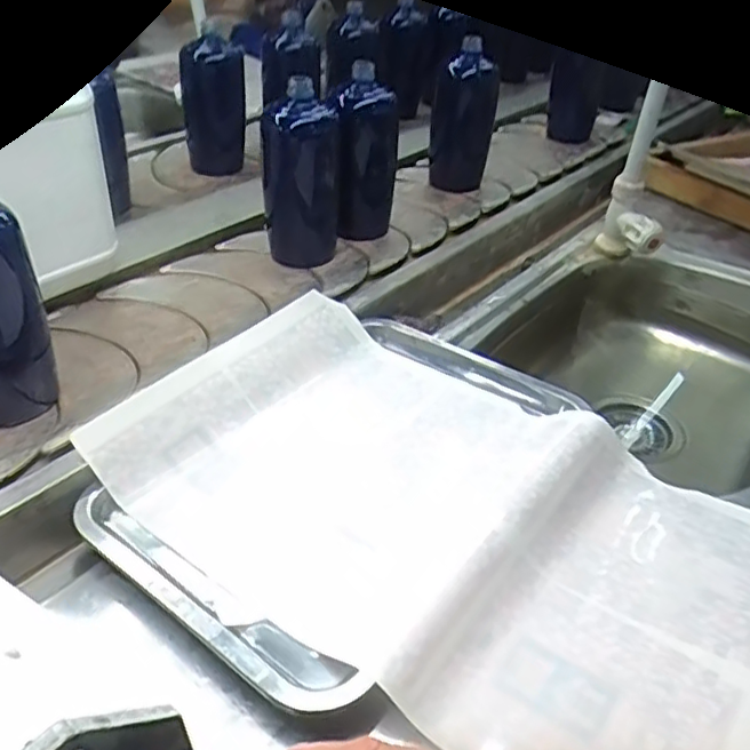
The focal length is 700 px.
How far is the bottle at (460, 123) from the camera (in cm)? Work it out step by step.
Edges: (477, 34), (450, 192)
Actual size: about 22.6 cm
Size in pixels = sqrt((477 - 450)^2 + (192 - 34)^2) = 160 px
Depth = focal length * actual size / size in pixels = 700 * 22.6 / 160 = 98.9 cm
